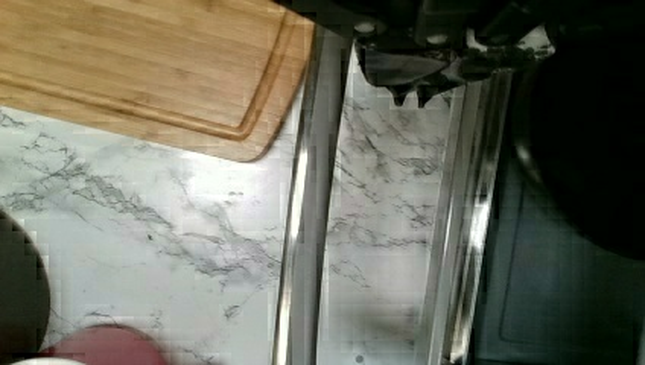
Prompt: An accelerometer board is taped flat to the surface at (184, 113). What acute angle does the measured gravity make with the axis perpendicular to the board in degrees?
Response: roughly 3°

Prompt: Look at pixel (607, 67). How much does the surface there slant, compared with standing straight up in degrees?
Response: roughly 84°

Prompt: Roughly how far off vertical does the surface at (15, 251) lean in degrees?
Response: roughly 50°

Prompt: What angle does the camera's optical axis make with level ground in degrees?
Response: roughly 87°

